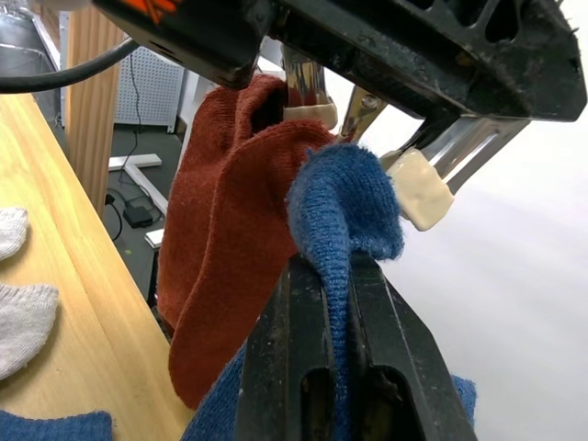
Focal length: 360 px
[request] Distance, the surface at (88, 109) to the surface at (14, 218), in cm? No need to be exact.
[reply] 19
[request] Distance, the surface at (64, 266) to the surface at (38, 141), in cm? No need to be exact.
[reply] 20
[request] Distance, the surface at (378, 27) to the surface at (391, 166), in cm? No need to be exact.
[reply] 4
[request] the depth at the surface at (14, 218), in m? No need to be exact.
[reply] 0.27
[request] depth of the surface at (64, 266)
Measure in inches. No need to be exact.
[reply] 11
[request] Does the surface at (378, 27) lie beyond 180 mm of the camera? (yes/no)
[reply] no
